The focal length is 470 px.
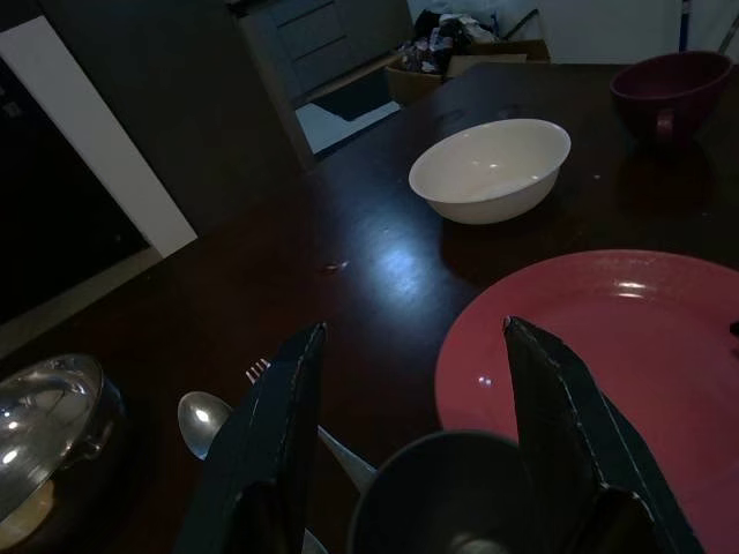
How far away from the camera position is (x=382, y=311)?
0.399 m

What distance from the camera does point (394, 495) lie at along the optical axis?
0.706ft

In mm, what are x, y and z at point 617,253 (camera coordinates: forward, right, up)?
(330, 171, 16)

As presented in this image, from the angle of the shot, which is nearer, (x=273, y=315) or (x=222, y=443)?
(x=222, y=443)

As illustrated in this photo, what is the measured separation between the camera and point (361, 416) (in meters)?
0.320

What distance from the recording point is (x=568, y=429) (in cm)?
7.6

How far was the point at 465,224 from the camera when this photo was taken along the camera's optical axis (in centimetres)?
45.1

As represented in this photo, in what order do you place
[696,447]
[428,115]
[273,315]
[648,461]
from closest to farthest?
1. [648,461]
2. [696,447]
3. [273,315]
4. [428,115]

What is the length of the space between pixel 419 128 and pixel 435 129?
1.21 inches

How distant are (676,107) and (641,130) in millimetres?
41

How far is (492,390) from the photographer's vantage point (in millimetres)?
292

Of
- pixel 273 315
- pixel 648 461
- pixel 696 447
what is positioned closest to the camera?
pixel 648 461

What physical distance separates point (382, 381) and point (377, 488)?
0.128 m

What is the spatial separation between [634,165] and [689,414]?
10.34 inches

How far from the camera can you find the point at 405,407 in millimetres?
313

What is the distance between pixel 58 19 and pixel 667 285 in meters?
1.413

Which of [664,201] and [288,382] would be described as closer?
[288,382]

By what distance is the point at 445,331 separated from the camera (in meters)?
0.356

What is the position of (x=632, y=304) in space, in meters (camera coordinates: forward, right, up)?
(0.304, 0.167, -0.018)

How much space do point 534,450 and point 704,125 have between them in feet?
1.547

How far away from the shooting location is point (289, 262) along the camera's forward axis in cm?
50.7

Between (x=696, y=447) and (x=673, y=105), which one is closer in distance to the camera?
(x=696, y=447)

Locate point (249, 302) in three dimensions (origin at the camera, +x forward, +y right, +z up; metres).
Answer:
(0.475, -0.126, -0.028)
